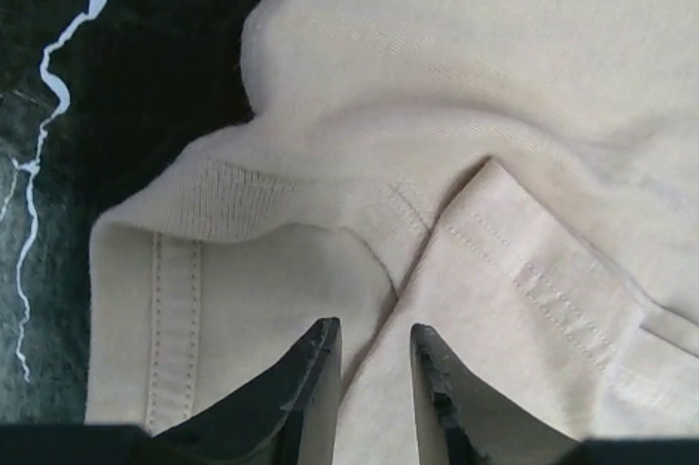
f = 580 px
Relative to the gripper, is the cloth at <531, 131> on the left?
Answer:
no
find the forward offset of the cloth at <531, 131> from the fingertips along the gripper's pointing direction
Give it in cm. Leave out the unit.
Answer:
5.6
